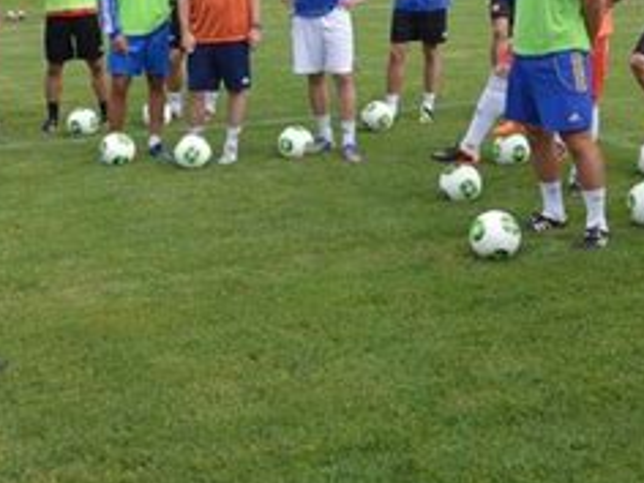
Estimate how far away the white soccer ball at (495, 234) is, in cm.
757.8
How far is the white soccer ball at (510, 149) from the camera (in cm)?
1049.2
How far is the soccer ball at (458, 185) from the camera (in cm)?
919.5
